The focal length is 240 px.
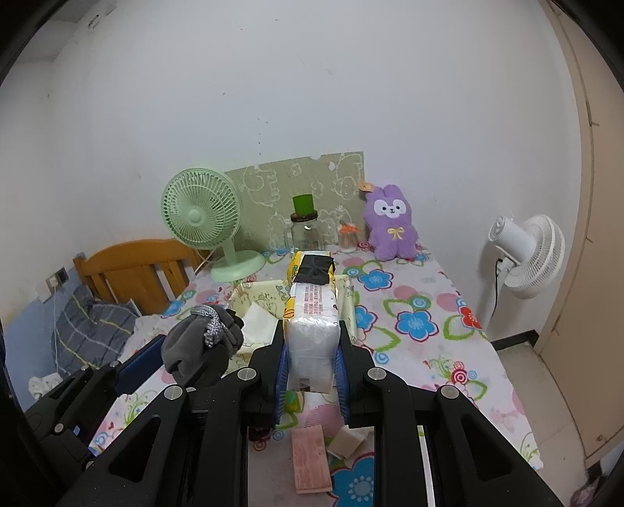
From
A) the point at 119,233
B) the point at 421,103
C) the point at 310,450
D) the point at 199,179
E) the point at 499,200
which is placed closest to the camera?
the point at 310,450

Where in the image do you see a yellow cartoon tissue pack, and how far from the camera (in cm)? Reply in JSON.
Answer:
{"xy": [312, 308], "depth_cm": 9.9}

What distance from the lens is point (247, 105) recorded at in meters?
0.585

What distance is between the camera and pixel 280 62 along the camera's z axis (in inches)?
20.17

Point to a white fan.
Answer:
(526, 257)

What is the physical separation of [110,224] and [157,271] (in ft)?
1.116

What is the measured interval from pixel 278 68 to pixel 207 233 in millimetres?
528

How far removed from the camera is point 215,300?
0.575 metres

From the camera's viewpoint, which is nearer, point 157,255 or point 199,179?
point 199,179

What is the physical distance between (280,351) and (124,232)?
1083mm

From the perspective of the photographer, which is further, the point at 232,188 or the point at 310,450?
the point at 232,188

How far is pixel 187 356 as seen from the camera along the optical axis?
0.117 m

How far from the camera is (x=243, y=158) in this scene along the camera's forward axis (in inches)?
26.28

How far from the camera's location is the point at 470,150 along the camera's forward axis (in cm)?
58.3

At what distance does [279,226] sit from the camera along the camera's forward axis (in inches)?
30.19

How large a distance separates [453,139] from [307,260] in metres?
0.745

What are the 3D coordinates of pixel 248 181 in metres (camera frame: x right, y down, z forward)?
(-0.193, -0.268, 0.705)

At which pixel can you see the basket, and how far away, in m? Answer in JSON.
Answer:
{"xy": [348, 296], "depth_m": 0.345}

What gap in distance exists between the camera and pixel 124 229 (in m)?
0.800

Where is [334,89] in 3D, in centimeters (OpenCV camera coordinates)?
(7.0, -51.3, 55.1)
